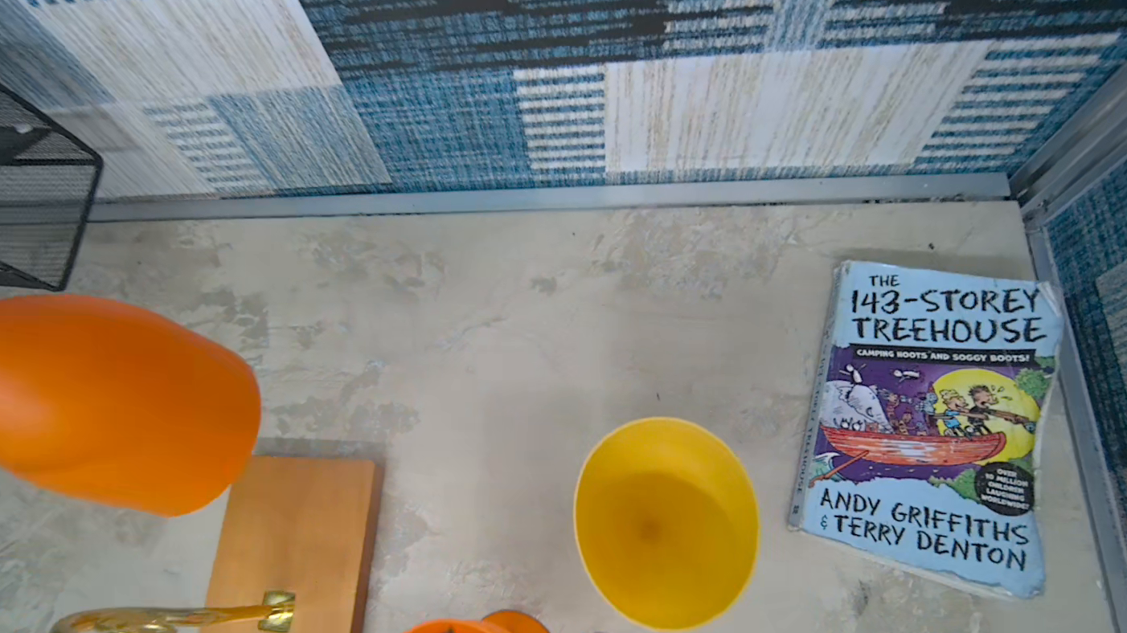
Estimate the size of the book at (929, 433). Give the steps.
True size ≈ 19.5 cm
Edge pixels: (913, 569), (949, 272)
Size in pixels = √((949 − 913)² + (569 − 272)²) = 299 px
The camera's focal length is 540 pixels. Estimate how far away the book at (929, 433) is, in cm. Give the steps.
Depth = focal length × true size / size in pixels = 540 × 19.5 / 299 = 35.2 cm
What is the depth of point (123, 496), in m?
0.224
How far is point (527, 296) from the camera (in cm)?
46.8
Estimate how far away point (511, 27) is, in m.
0.381
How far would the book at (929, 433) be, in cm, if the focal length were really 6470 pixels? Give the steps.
Depth = focal length × true size / size in pixels = 6470 × 19.5 / 299 = 422.0 cm
